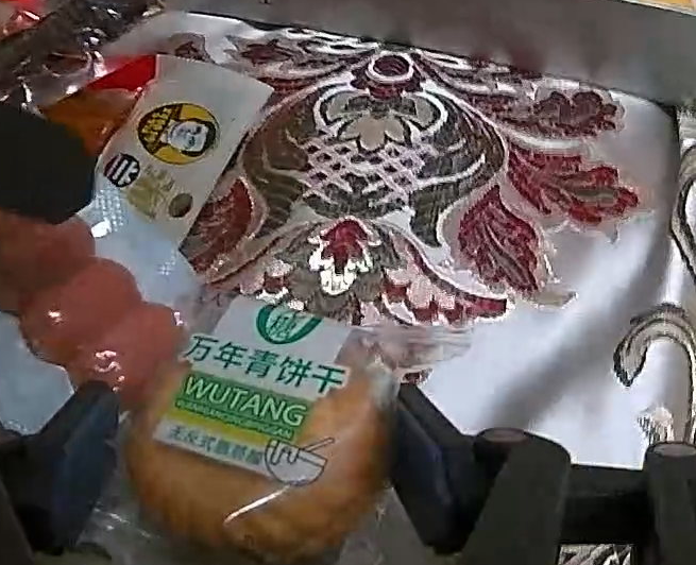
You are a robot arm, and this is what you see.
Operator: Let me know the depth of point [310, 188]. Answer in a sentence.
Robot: Point [310, 188] lies at roughly 21.6 centimetres from the camera.
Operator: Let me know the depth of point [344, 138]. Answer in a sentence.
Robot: Point [344, 138] lies at roughly 22.6 centimetres from the camera.
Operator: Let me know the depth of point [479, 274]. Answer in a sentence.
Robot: Point [479, 274] lies at roughly 20.7 centimetres from the camera.
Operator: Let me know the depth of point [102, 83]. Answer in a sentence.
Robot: Point [102, 83] lies at roughly 21.5 centimetres from the camera.
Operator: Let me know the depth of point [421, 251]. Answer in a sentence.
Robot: Point [421, 251] lies at roughly 20.7 centimetres from the camera.
